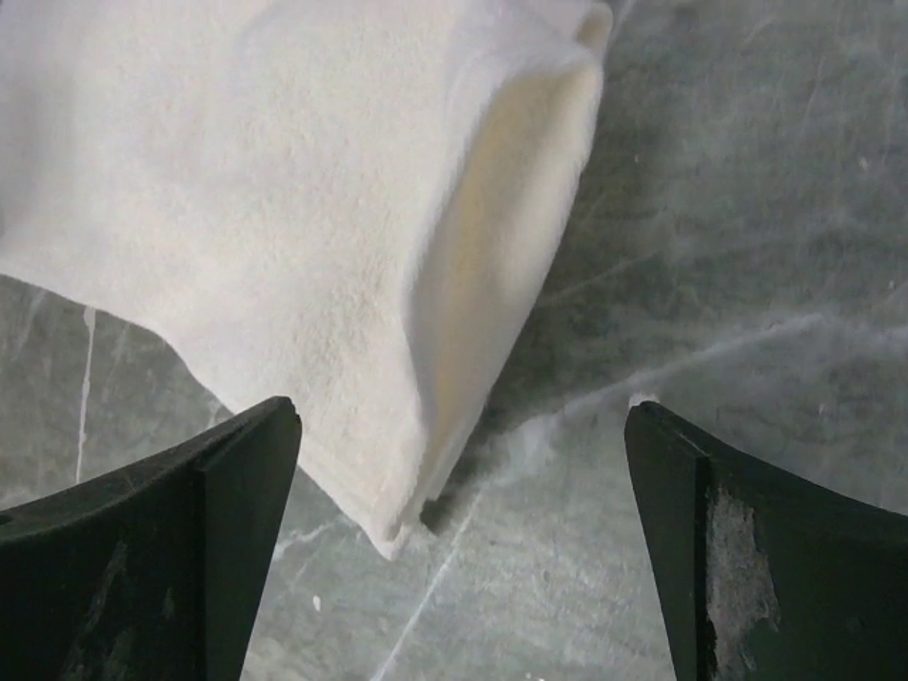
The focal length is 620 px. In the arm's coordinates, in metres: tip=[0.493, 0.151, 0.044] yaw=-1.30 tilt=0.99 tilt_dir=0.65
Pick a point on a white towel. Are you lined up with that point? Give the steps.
White towel: pixel (271, 173)
Where the gripper would land if lowered vertically: (522, 403)
Error right in the image: about -0.076 m
Error up in the image: about 0.071 m
Image right, in the arm's axes = (cos(yaw), sin(yaw)) = (cos(-1.30), sin(-1.30)) = (0.267, -0.964)
Image up, in the arm's axes = (-sin(yaw), cos(yaw)) = (0.964, 0.267)
Move = error right * image right + error up * image up = -0.076 * (0.267, -0.964) + 0.071 * (0.964, 0.267) = (0.048, 0.092) m
New position = tip + move = (0.493, 0.151) + (0.048, 0.092) = (0.541, 0.243) m
Length of the move = sqrt(0.048^2 + 0.092^2) = 0.104 m
Lined up (within 0.02 m)? 0.104 >= 0.02, so no
